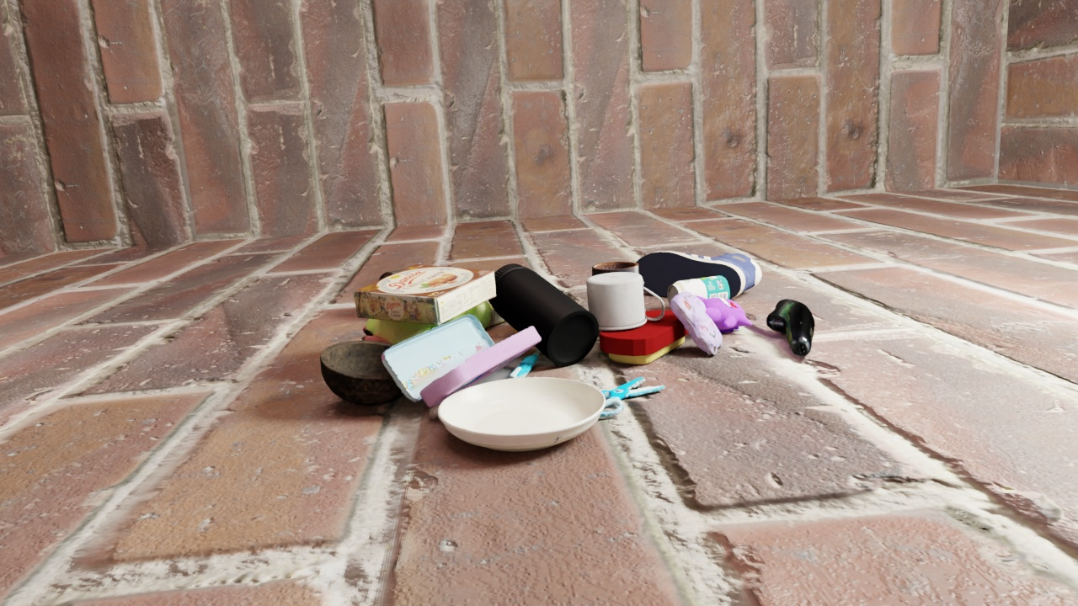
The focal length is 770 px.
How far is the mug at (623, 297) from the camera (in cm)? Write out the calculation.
Opposite edges: (594, 316), (660, 316)
Physical span across the line of sight ≈ 9.4 cm
Span in pixels = 660 - 594 = 66 px
Depth = focal length × physical span / span in pixels = 770 × 9.4 / 66 = 109.7 cm
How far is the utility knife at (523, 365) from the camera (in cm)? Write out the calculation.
Opposite edges: (537, 350), (511, 377)
Physical span across the line of sight ≈ 5.3 cm
Span in pixels = √((537 - 511)² + (377 - 350)²) = 37 px
Depth = focal length × physical span / span in pixels = 770 × 5.3 / 37 = 110.3 cm
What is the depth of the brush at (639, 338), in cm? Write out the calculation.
Opposite edges: (604, 353), (684, 327)
Physical span across the line of sight ≈ 12.1 cm
Span in pixels = √((684 - 604)² + (353 - 327)²) = 84 px
Depth = focal length × physical span / span in pixels = 770 × 12.1 / 84 = 110.9 cm
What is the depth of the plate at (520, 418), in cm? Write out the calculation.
Opposite edges: (436, 414), (601, 414)
Physical span across the line of sight ≈ 17.9 cm
Span in pixels = 601 - 436 = 165 px
Depth = focal length × physical span / span in pixels = 770 × 17.9 / 165 = 83.5 cm
